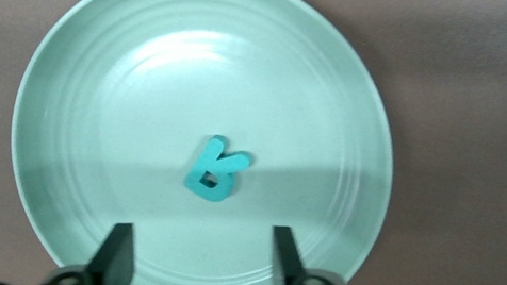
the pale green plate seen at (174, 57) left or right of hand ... left
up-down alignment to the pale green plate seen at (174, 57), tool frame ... up 0.081 m
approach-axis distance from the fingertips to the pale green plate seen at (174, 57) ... 0.068 m
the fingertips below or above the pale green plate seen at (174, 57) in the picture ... below
